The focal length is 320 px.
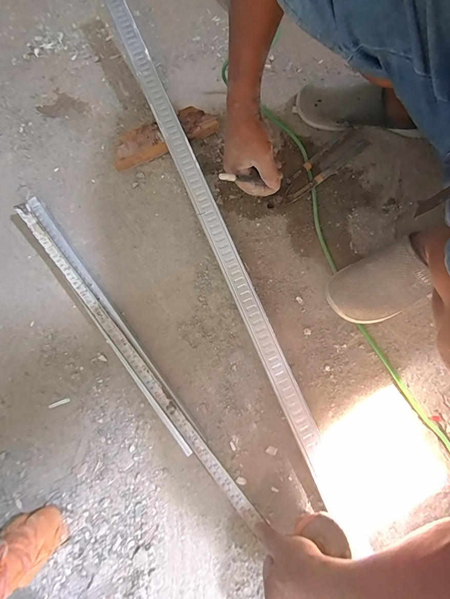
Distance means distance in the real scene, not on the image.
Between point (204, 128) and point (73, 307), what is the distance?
38.2cm

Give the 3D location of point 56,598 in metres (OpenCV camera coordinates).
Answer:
(-0.221, 0.393, 0.503)

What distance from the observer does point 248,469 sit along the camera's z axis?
0.512m

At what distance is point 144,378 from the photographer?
51.2 cm

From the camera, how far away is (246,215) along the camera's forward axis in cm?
54.9

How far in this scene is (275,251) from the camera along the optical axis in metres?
0.537

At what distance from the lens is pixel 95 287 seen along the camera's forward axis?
0.537 m

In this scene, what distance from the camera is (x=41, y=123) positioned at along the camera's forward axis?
59.7 cm

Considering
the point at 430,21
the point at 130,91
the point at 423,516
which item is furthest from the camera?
the point at 130,91

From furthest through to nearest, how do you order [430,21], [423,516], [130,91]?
[130,91] → [423,516] → [430,21]

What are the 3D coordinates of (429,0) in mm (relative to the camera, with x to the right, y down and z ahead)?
(173, -254, 225)

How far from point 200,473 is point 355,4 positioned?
23.65 inches

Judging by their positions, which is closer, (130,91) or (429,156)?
(429,156)

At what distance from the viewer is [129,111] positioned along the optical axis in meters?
0.585

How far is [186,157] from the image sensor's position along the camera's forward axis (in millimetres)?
509

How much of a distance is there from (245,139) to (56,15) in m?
0.605

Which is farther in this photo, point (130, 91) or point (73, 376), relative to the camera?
point (130, 91)

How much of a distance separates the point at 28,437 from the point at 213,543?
31.2cm

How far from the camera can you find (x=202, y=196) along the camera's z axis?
50.3 centimetres

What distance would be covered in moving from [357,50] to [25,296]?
595 millimetres

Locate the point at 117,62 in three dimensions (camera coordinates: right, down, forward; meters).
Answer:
(-0.217, -0.486, 0.607)

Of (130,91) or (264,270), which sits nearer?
(264,270)

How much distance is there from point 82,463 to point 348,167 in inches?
25.33
